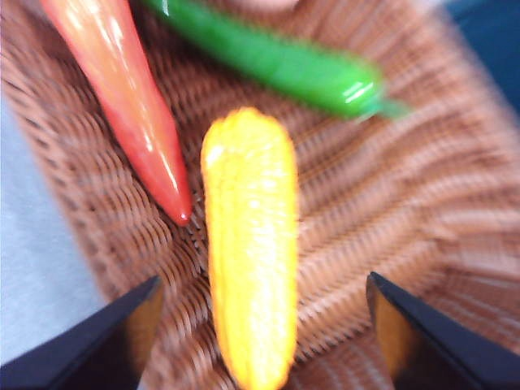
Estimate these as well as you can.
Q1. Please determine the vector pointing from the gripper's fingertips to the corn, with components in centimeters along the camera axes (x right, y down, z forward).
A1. (-0.9, -0.6, 5.0)

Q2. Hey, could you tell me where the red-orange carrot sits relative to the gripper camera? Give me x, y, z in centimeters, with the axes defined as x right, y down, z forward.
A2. (-7.5, -5.0, 19.2)

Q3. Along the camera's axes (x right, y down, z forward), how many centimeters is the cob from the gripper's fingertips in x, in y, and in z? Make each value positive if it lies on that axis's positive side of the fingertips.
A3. (-0.4, 3.0, 4.6)

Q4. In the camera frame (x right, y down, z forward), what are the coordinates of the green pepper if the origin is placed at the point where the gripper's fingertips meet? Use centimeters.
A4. (1.0, -10.3, 8.5)

